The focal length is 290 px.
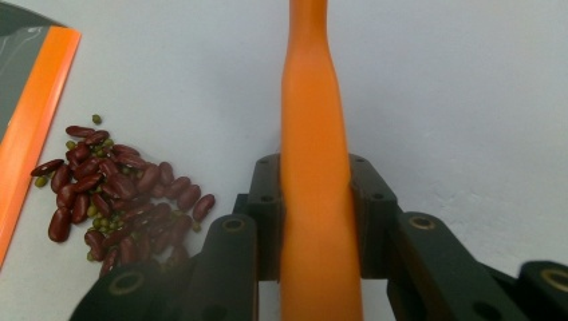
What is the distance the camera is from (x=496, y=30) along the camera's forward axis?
0.220m

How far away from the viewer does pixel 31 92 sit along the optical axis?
0.173 metres

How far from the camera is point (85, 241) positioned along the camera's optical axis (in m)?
0.138

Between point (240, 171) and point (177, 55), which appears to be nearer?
point (240, 171)

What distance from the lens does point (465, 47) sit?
0.211 m

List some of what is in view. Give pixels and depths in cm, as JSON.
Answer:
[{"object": "beans", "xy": [114, 187], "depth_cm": 14.2}]

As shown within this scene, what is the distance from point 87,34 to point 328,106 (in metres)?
0.192

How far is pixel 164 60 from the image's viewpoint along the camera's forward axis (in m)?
0.192

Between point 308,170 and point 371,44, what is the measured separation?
156mm

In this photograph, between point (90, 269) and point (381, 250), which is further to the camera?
point (90, 269)

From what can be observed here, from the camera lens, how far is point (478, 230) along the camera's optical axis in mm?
154

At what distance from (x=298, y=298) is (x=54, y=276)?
13.0 cm

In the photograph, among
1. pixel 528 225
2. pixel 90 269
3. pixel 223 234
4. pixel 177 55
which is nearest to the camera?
pixel 223 234

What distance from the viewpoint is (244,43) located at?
7.95 inches

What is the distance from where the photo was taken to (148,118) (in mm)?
173

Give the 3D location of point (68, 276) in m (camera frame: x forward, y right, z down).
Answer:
(0.135, -0.100, 0.055)

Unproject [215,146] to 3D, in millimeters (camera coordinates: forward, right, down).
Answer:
(167, -39, -8)

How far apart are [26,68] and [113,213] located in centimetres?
11.9
